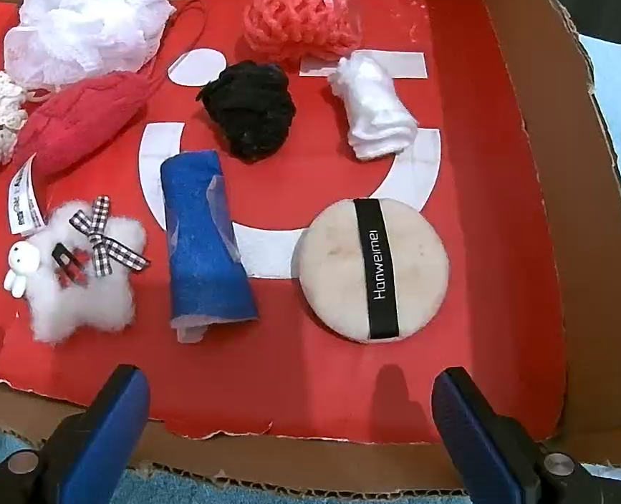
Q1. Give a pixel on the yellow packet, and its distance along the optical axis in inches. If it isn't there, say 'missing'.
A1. missing

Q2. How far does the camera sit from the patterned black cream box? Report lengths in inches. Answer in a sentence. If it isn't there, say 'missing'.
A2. missing

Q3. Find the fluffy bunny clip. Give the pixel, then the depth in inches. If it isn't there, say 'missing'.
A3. (81, 275), 6.1 inches

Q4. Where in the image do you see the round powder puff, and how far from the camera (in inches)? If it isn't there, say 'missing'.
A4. (374, 268), 6.0 inches

